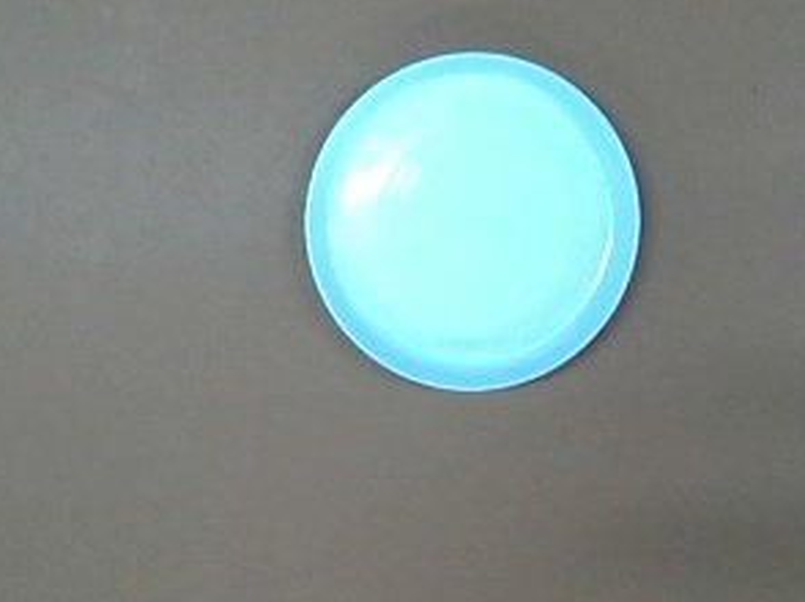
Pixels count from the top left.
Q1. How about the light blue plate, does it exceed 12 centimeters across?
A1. Yes

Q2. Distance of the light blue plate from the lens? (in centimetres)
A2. 59.9 centimeters

